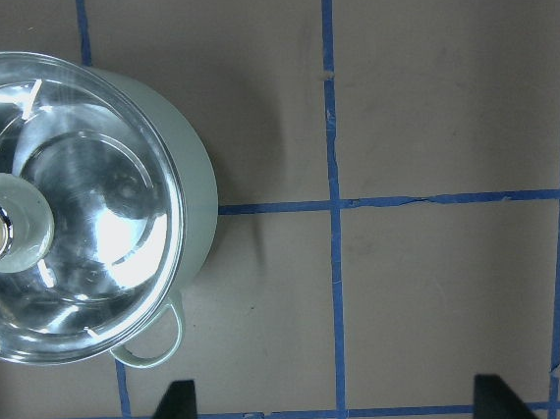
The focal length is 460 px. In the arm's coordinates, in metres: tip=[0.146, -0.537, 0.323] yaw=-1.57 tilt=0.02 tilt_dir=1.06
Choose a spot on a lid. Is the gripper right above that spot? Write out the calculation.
Lid: at (61, 130)
Spot straight below the gripper: (316, 246)
Offset right in the image ≈ -0.212 m
Offset up in the image ≈ 0.119 m
Image right, in the arm's axes = (cos(yaw), sin(yaw)) = (cos(-1.57), sin(-1.57)) = (0.001, -1.000)
Image up, in the arm's axes = (-sin(yaw), cos(yaw)) = (1.000, 0.001)
Move = offset right · image right + offset up · image up = -0.212 · (0.001, -1.000) + 0.119 · (1.000, 0.001) = (0.119, 0.212) m
New position = tip + move = (0.146, -0.537) + (0.119, 0.212) = (0.265, -0.325) m
Distance to move = √(0.119² + 0.212²) = 0.243 m
Lined up (within 0.02 m)? 0.243 ≥ 0.02, so no
